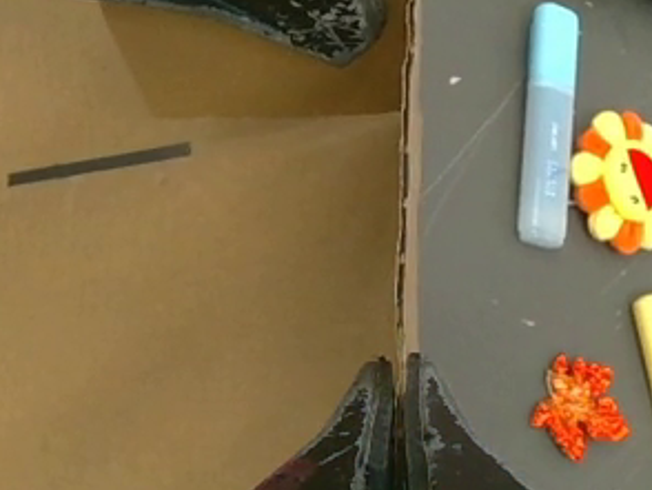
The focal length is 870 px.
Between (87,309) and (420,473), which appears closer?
(420,473)

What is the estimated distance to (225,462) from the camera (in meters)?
0.195

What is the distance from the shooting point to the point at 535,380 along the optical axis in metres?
0.367

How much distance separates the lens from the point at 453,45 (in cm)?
39.3

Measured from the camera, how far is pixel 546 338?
1.230 ft

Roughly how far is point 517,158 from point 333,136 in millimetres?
211

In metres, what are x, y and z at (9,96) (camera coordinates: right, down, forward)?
(-0.082, -0.039, 0.239)

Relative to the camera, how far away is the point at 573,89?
39.9 cm

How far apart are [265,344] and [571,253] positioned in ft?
0.767

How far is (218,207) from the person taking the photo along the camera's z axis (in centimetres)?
20.9

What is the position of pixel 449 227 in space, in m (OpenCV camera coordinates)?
(0.053, -0.007, 0.367)

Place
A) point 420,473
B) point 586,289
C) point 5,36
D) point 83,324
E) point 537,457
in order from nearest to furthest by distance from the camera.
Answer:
point 420,473 → point 83,324 → point 5,36 → point 537,457 → point 586,289

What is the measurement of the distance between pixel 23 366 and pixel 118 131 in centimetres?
6.2

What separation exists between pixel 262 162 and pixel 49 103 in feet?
0.212

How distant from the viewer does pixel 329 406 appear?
7.43 inches

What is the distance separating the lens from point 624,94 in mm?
435

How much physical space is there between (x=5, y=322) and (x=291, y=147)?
85 mm

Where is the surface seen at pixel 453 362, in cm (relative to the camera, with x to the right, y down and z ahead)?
(5.3, 4.8, 35.2)

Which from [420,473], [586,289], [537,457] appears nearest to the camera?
[420,473]

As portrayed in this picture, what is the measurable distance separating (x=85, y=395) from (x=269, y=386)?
4.7cm

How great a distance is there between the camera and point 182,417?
0.201m

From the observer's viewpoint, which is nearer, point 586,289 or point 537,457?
point 537,457

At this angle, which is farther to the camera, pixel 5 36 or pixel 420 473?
pixel 5 36
